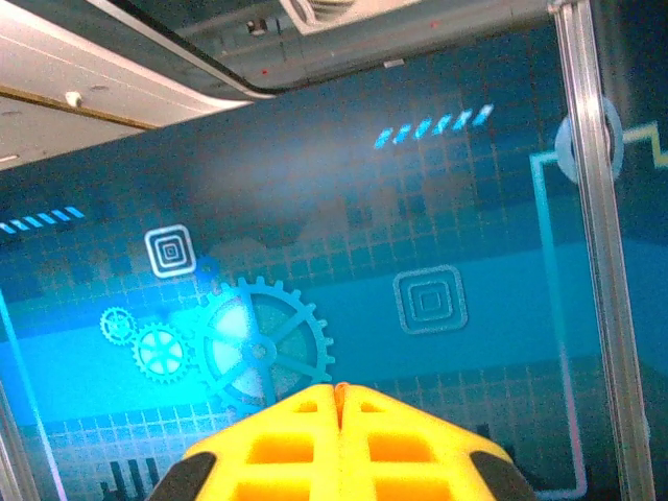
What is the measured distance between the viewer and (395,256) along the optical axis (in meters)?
0.699

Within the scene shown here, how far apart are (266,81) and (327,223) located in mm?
3634

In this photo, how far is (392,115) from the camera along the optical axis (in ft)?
2.169

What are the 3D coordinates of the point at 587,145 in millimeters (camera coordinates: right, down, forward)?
(372, -161, 599)

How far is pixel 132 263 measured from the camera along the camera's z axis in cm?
78.0

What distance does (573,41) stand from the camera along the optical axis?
1.911 feet

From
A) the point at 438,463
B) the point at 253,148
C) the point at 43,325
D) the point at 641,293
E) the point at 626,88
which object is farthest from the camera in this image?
the point at 43,325

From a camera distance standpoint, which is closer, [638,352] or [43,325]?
[638,352]

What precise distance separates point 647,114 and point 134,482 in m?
1.100

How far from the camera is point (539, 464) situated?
71.3cm

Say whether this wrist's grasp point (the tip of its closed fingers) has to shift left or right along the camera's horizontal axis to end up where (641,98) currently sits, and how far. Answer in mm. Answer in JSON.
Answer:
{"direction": "right", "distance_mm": 373}

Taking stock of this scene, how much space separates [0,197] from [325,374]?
0.722 meters

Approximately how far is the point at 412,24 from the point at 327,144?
10.823 feet

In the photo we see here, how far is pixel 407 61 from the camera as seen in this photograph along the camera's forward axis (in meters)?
0.643

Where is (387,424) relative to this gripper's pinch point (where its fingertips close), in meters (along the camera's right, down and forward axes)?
(0.008, -0.003, -0.018)

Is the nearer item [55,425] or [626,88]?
[626,88]

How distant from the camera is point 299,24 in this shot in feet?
9.602

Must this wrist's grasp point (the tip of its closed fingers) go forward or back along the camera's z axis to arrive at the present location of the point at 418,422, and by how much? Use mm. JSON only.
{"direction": "back", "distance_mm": 21}

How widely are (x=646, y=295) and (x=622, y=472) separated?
0.330 m

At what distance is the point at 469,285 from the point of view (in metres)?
0.686

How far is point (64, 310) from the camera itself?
81.8 cm

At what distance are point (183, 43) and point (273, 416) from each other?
10.428 feet

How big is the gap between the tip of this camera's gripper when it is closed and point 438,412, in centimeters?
70.9

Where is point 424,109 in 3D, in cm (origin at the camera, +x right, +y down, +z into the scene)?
(14.2, -23.3, 65.2)

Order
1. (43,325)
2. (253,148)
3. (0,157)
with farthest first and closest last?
(0,157) > (43,325) > (253,148)

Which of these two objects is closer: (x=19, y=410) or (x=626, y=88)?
(x=626, y=88)

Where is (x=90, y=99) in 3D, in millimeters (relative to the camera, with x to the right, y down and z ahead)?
(-1841, -1164, 3034)
